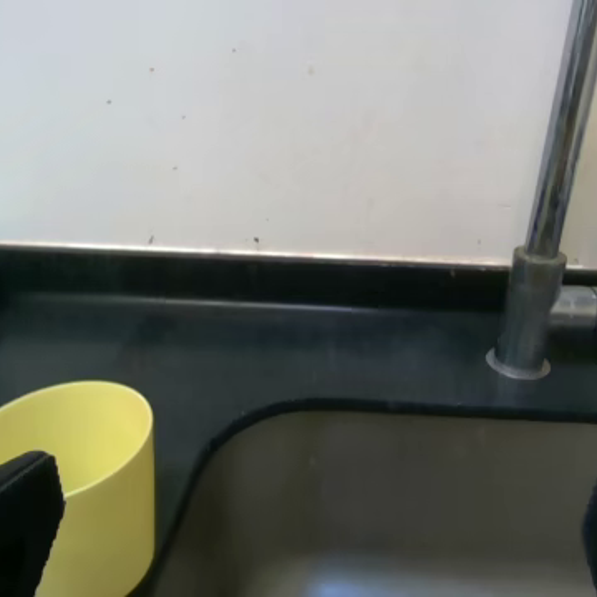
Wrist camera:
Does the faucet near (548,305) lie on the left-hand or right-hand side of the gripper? right
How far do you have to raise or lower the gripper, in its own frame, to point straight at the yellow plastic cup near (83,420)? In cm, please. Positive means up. -10.1
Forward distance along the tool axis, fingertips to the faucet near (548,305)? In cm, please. 28.1
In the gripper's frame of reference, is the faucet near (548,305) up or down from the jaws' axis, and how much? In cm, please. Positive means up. -11.2
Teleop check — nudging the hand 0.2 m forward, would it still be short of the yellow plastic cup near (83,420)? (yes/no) No.
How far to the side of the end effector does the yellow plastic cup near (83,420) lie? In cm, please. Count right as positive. -12.1
